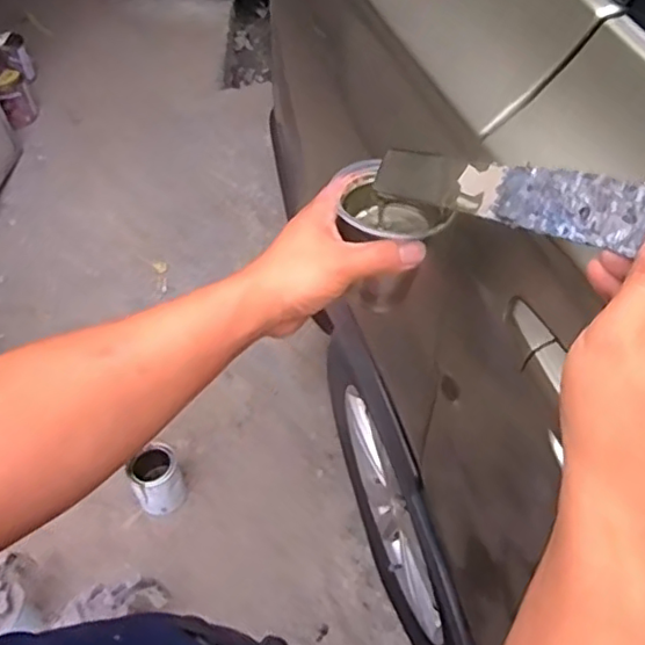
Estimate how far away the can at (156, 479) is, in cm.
152.4
